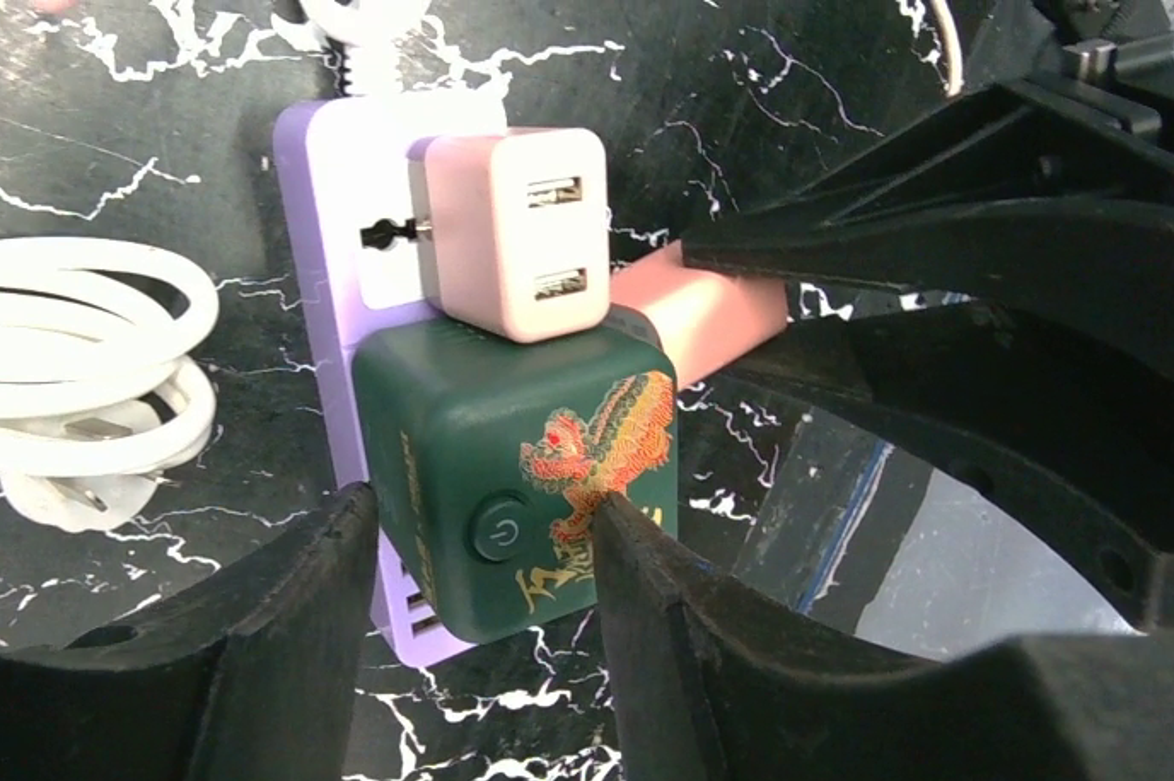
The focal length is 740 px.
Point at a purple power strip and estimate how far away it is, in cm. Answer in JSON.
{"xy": [347, 137], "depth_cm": 16.1}
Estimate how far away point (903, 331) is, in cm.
19.2
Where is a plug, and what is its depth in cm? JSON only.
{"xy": [512, 217], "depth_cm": 13.9}
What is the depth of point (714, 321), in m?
0.188
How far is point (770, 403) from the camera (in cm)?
30.6
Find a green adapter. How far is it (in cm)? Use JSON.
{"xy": [512, 430], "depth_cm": 13.7}
